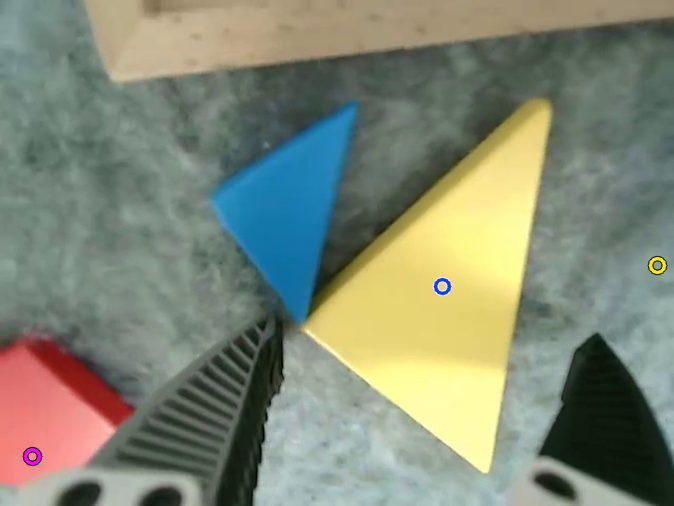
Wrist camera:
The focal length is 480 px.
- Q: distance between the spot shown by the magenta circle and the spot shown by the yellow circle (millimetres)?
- Somewhere around 157 millimeters.
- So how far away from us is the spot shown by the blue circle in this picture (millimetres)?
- Close to 103 millimeters.
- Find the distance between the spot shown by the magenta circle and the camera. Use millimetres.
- Roughly 119 millimeters from the viewpoint.
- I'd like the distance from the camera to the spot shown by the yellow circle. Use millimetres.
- 110 millimeters from the camera.
